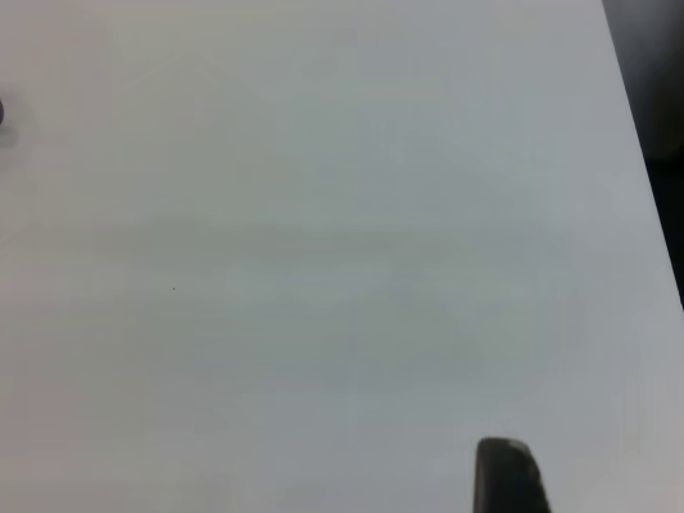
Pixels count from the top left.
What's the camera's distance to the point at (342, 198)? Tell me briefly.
22 in from the camera.
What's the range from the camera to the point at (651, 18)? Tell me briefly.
It's about 43 in away.
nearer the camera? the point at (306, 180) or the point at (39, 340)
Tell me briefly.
The point at (39, 340), it seems.
